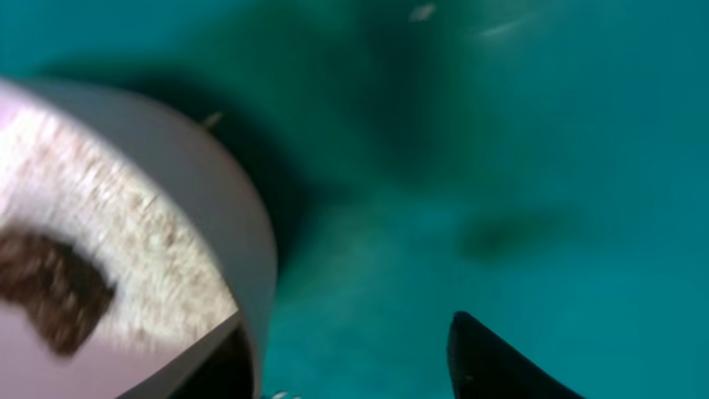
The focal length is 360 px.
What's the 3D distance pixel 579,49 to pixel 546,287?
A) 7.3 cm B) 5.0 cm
A)
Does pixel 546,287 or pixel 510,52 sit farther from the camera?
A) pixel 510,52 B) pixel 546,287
B)
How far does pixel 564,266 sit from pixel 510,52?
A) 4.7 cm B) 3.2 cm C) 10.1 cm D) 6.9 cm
D)
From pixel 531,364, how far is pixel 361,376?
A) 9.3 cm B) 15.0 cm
A)
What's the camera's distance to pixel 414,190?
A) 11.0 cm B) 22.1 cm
A)
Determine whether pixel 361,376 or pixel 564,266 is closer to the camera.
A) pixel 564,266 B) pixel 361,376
A)
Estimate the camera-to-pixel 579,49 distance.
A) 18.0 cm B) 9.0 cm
B)
